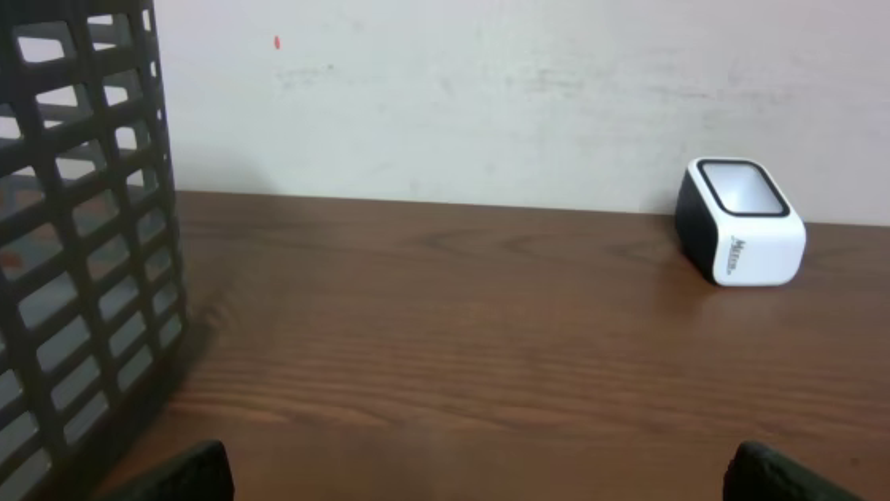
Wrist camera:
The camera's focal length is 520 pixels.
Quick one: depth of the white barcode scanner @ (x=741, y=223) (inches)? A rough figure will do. Looks like 18in.
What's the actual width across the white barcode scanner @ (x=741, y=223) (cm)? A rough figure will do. About 12cm, judging by the image.
